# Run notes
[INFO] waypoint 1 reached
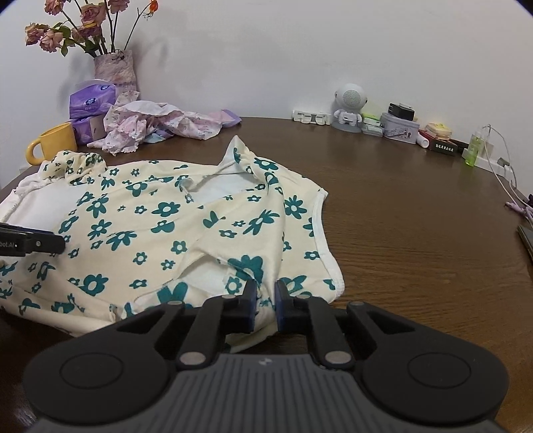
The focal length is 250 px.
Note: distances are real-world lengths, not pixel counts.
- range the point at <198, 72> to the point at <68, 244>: 618 millimetres
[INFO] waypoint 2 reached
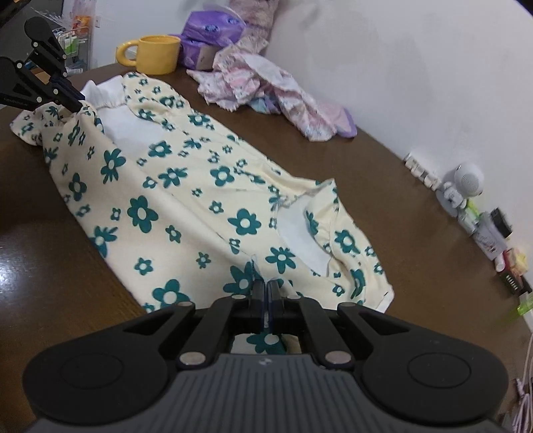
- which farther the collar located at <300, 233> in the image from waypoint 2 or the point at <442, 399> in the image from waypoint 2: the collar located at <300, 233> in the image from waypoint 2
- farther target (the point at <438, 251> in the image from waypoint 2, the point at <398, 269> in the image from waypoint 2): the point at <438, 251> in the image from waypoint 2
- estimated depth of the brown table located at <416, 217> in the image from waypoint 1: 291 millimetres
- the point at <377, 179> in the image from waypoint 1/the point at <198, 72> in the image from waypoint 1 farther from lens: the point at <198, 72> in the image from waypoint 1
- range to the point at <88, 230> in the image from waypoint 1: 230 millimetres
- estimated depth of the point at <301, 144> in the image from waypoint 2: 404 millimetres
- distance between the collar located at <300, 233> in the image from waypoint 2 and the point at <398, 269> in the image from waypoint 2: 152 millimetres
